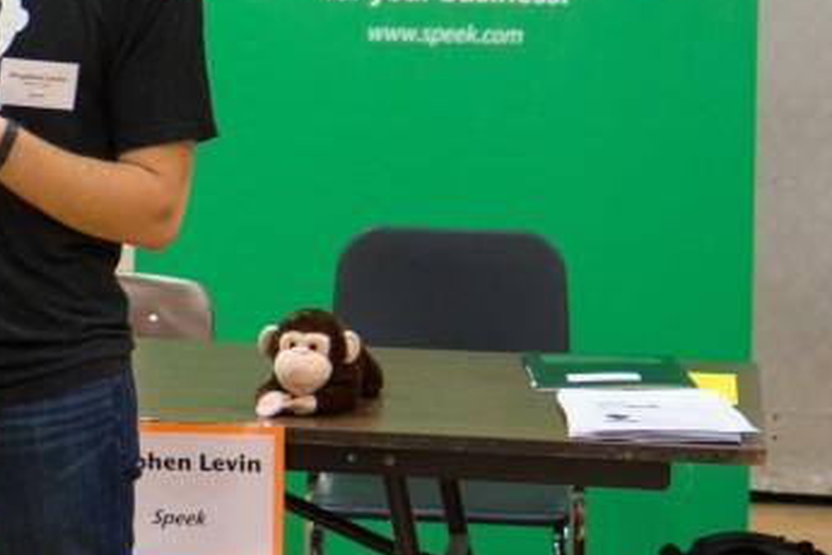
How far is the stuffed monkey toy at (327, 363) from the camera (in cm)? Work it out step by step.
Edge pixels: (256, 395), (381, 395)
Physical span ~ 17.0 cm
Apparent span = 381 - 256 = 125 px
Focal length ~ 2350 px
Distance = focal length * physical span / apparent span = 2350 * 17.0 / 125 = 319.6 cm
